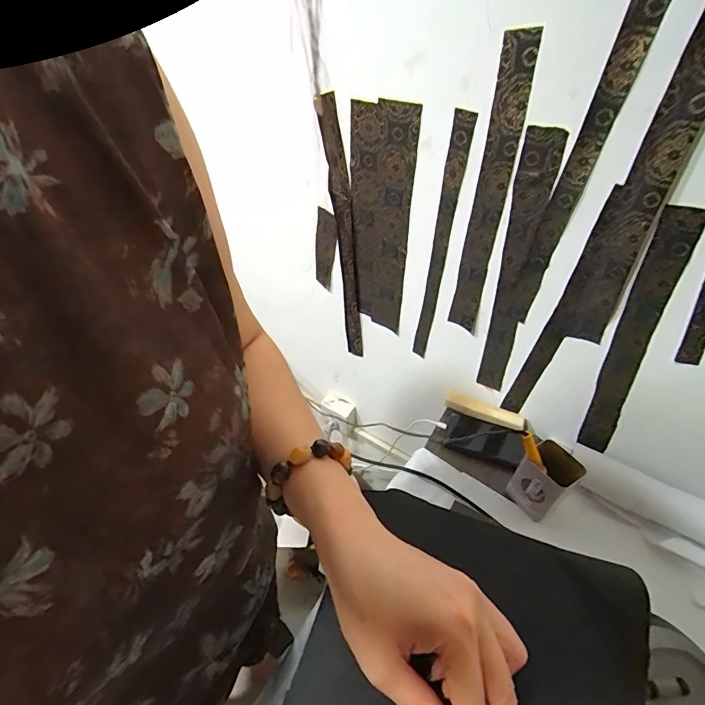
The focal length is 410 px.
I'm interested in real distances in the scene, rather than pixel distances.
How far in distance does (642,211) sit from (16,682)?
2.084 ft

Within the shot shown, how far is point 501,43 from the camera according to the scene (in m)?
0.46

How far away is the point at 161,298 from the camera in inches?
8.31

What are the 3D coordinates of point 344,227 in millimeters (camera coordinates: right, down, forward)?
(-15, -227, 747)

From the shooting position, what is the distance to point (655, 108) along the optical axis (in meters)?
0.42

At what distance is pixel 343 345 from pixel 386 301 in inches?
7.63

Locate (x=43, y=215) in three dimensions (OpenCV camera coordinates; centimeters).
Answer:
(-12.1, -5.4, 16.2)

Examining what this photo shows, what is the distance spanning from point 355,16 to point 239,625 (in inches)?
28.50

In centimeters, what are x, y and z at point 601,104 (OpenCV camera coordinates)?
(27.0, -26.8, 44.5)

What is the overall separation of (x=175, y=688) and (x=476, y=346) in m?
0.62

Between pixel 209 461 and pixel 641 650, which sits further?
pixel 641 650

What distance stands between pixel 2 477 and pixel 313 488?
0.592 feet

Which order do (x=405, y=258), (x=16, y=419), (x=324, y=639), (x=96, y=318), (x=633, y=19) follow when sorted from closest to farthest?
(x=16, y=419) → (x=96, y=318) → (x=324, y=639) → (x=633, y=19) → (x=405, y=258)

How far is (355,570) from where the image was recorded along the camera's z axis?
249mm

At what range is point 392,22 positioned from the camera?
53.0 centimetres

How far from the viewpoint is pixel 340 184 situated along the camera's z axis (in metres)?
0.69

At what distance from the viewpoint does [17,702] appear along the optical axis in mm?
154

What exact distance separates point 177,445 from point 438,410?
72.0 centimetres

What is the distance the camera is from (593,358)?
0.62 metres

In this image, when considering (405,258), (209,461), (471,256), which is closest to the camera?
(209,461)

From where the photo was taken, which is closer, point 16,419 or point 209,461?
point 16,419

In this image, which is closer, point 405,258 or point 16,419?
point 16,419

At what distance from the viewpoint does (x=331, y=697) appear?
25.2cm
